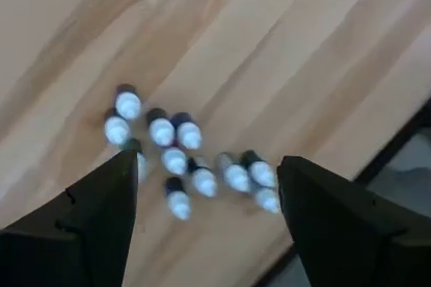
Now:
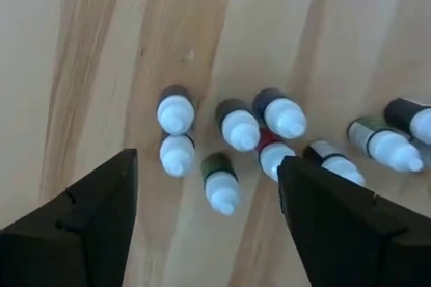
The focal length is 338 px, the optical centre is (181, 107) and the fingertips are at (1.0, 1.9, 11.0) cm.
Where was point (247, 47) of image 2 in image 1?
[185, 82]
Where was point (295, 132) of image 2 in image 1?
[192, 146]
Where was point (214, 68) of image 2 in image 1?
[161, 84]
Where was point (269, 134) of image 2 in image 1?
[176, 141]
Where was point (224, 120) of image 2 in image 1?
[154, 121]
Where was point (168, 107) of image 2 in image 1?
[128, 100]
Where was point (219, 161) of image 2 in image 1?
[136, 144]
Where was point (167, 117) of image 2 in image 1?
[124, 106]
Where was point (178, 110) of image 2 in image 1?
[132, 104]
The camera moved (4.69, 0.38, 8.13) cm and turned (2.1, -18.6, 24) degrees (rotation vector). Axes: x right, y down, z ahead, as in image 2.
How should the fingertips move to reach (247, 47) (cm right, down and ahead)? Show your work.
In image 1: (185, 82)
Lens distortion: small
Corrected for the turn = (185, 82) rotated by (-2.1, 18.6, -24) degrees = (287, 70)
Parallax in x = 287 - 247 = 40 px
Pixels from centre = 287 - 181 = 106 px
Depth = (focal length * move right - pixels from centre * move ahead) / parallax = (338 * 4.69 - 106 * 8.13) / 40 = (1585.22 - 861.78) / 40 = 723.44 / 40 = 18.1 cm
Right of the camera = (x - centre x) * depth / focal length = (247 - 181) * 18.1 / 338 = 3.5 cm
Down from the camera = (y - centre y) * depth / focal length = (47 - 107) * 18.1 / 338 = -3.2 cm
Offset = (right, down, depth) - fingertips = (3.5, -3.2, 18.1) - (1.0, 1.9, 11.0) = (2.5, -5.1, 7.1) cm
Between the fingers? no
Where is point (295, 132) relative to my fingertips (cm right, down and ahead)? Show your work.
In image 1: (192, 146)
Lens distortion: small
Corrected for the turn = (192, 146) rotated by (-2.1, 18.6, -24) degrees = (324, 129)
Parallax in x = 324 - 295 = 29 px
Pixels from centre = 324 - 181 = 143 px
Depth = (focal length * move right - pixels from centre * move ahead) / parallax = (338 * 4.69 - 143 * 8.13) / 29 = (1585.22 - 1162.59) / 29 = 422.63 / 29 = 14.6 cm
Right of the camera = (x - centre x) * depth / focal length = (295 - 181) * 14.6 / 338 = 4.9 cm
Down from the camera = (y - centre y) * depth / focal length = (132 - 107) * 14.6 / 338 = 1.1 cm
Offset = (right, down, depth) - fingertips = (4.9, 1.1, 14.6) - (1.0, 1.9, 11.0) = (3.9, -0.8, 3.6) cm
Between the fingers? no
